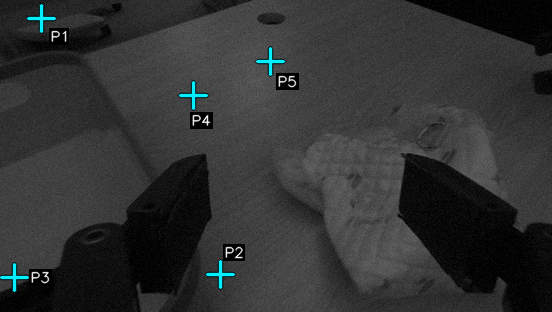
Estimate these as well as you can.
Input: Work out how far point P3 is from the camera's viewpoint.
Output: 0.208 metres
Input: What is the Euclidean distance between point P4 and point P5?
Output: 0.121 metres
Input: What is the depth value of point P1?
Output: 0.861 metres
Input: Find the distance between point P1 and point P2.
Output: 1.071 metres
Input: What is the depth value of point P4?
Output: 0.349 metres
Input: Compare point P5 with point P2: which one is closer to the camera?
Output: point P2
